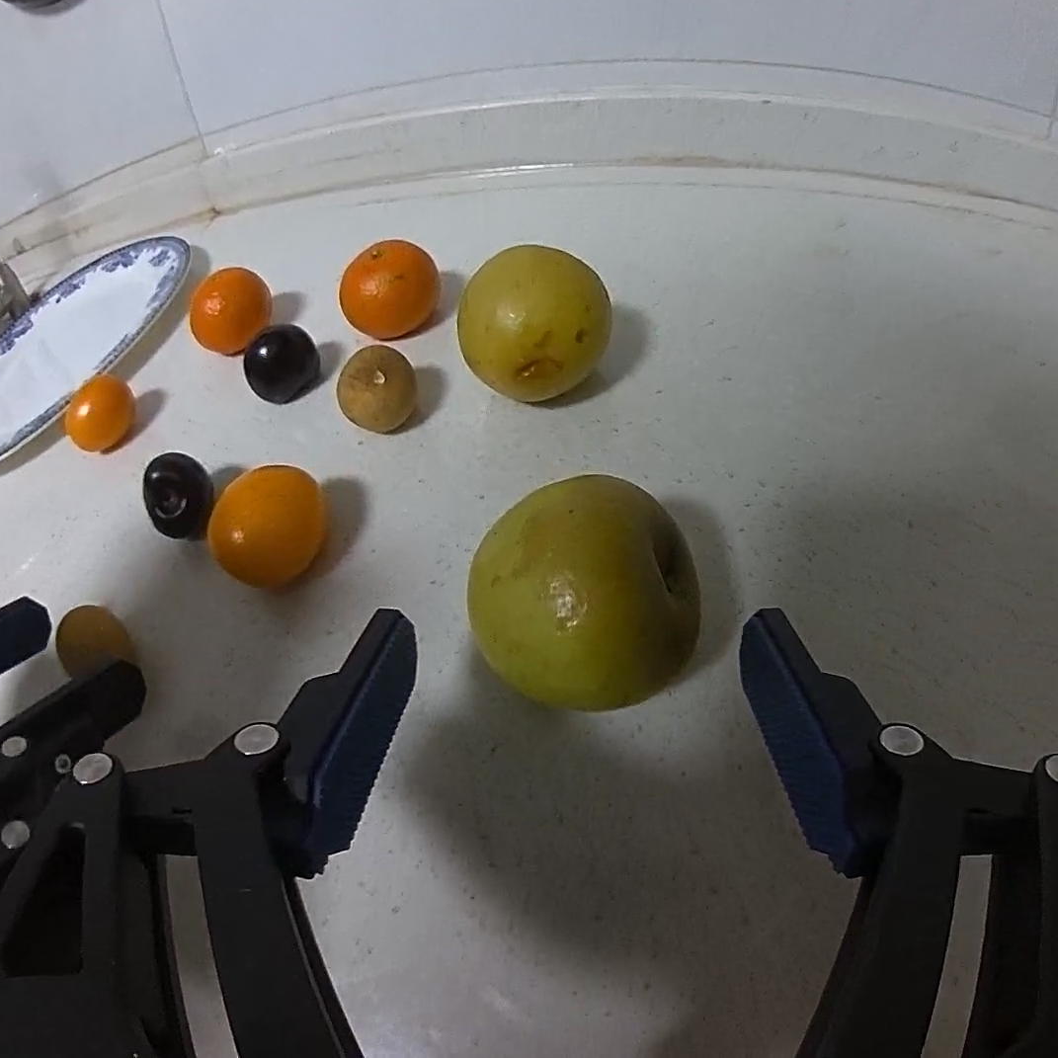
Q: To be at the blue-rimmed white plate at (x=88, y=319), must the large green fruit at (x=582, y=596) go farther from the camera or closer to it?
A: farther
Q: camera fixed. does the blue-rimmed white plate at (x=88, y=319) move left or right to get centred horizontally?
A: right
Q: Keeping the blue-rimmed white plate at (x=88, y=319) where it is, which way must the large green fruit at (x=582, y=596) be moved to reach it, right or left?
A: left
